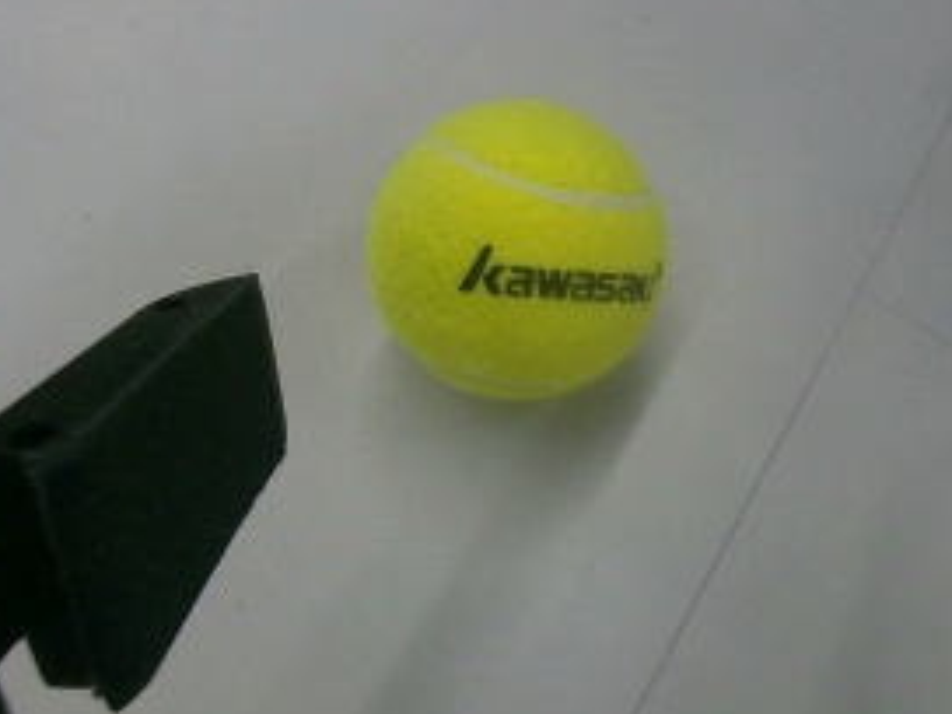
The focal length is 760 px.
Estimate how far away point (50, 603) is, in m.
0.062
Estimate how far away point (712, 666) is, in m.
0.173
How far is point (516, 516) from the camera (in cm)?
18.2
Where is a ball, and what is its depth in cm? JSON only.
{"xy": [519, 250], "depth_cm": 14.3}
